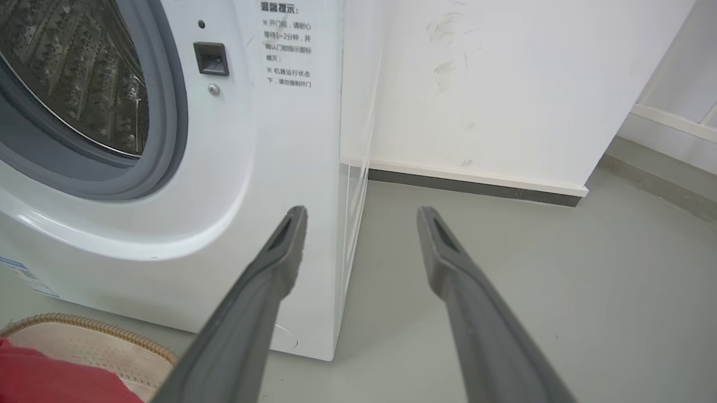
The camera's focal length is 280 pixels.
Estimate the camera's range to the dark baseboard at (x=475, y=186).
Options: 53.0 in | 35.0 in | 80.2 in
35.0 in
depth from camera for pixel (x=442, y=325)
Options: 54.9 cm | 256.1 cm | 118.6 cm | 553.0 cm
54.9 cm
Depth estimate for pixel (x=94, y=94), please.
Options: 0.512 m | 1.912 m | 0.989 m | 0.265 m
0.512 m
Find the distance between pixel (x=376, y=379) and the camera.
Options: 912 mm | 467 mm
467 mm
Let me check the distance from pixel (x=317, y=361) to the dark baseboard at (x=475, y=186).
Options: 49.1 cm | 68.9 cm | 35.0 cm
68.9 cm
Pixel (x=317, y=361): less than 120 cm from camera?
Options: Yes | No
Yes
